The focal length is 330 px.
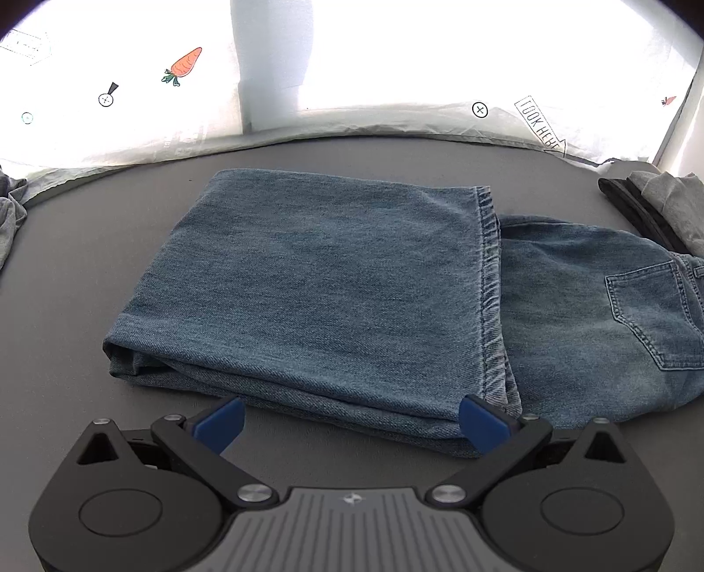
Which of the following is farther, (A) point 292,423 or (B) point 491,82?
(B) point 491,82

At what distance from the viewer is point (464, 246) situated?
259mm

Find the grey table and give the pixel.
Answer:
(88, 273)

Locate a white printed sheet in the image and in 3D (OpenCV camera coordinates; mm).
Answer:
(131, 123), at (-339, -301, 354)

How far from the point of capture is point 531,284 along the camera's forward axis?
268mm

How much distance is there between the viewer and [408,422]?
7.51 inches

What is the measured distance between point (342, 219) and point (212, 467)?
0.829 ft

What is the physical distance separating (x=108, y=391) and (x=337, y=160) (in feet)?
1.23

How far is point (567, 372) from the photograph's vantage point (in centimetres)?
20.4

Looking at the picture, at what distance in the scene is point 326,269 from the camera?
0.26m

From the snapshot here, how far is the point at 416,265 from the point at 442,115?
1.137ft

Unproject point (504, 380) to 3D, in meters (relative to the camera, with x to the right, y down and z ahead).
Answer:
(0.093, 0.038, 0.185)

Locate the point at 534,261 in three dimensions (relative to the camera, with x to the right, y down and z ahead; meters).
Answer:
(0.175, -0.055, 0.278)

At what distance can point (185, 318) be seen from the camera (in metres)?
0.22

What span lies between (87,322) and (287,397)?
0.781ft

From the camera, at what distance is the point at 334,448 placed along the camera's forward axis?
0.21 metres

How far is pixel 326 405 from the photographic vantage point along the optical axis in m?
0.20

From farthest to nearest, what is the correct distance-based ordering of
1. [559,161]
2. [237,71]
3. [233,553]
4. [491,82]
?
1. [559,161]
2. [491,82]
3. [237,71]
4. [233,553]

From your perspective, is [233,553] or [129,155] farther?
[129,155]

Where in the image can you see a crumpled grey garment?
[9, 216]
